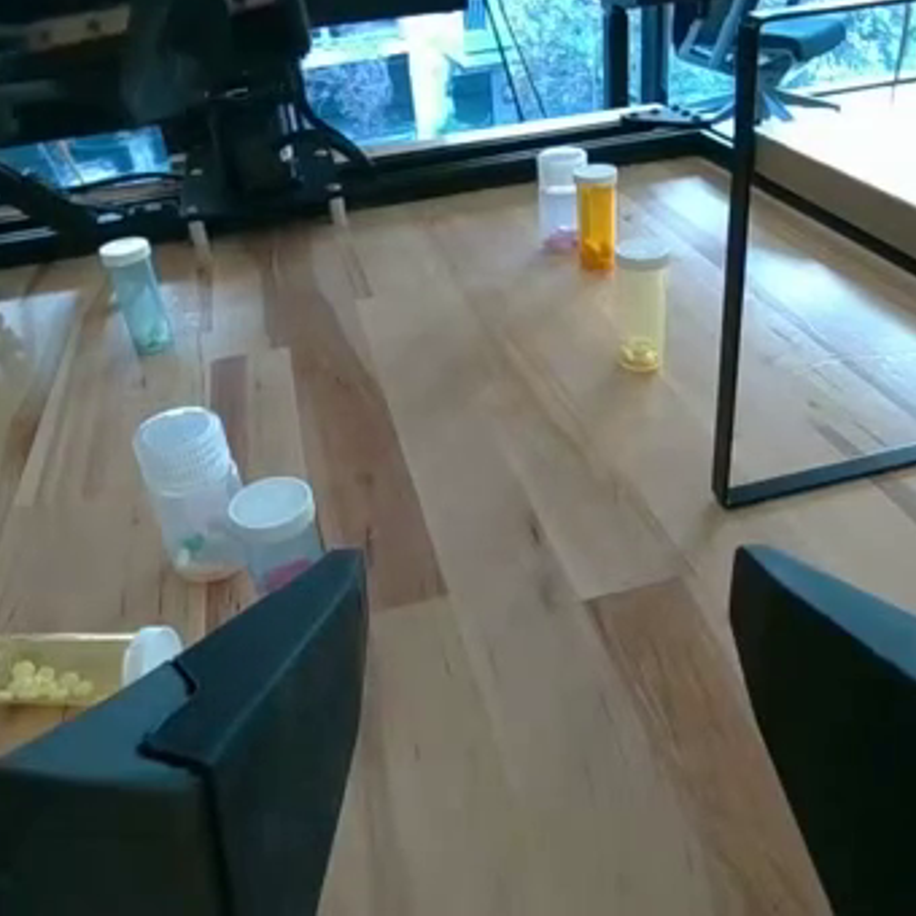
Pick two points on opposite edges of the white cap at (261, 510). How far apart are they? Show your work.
Physical size: about 2.7 cm
Opposite edges: (230, 510), (313, 510)
Size in the image = 313 - 230 = 83 px
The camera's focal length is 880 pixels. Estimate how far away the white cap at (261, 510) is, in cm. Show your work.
Distance = focal length * physical size / size in the image = 880 * 2.7 / 83 = 28.6 cm
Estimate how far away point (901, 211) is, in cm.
53.1
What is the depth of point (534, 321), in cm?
50.1
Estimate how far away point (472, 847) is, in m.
0.24
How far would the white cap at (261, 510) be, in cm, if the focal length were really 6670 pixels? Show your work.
Distance = focal length * physical size / size in the image = 6670 * 2.7 / 83 = 217.0 cm
